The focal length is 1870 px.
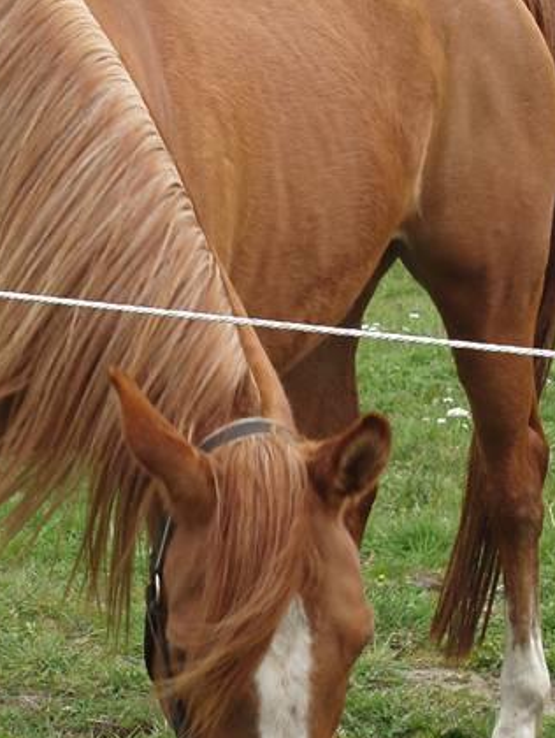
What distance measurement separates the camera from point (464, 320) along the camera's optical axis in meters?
4.69

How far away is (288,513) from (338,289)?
181 centimetres

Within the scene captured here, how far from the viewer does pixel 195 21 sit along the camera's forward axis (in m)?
3.99

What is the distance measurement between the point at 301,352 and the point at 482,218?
2.23ft

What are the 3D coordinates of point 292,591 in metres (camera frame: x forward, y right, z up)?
(2.58, 0.02, -0.31)

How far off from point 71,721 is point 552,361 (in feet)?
7.29

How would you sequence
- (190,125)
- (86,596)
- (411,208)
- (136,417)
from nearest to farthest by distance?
(136,417)
(86,596)
(190,125)
(411,208)

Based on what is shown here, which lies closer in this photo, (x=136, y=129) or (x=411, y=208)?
(x=136, y=129)

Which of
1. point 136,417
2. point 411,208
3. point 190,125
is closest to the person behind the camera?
point 136,417

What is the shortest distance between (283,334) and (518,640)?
105 cm

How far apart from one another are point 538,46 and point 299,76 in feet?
2.71

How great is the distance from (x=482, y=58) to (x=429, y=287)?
1.92ft

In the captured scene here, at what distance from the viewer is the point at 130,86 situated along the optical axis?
3.13 m

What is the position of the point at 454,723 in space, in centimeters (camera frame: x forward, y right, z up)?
(466, 44, -88)

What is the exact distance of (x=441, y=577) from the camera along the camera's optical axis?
536 centimetres

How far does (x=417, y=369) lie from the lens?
7.15m

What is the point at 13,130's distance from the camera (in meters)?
3.08

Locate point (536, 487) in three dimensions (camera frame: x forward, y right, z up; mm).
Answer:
(4723, 650, -298)

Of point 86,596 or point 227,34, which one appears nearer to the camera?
point 86,596

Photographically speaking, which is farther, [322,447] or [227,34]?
[227,34]

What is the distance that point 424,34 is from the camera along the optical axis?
4627 mm

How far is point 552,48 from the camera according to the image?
5003mm

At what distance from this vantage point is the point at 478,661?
5.09 metres
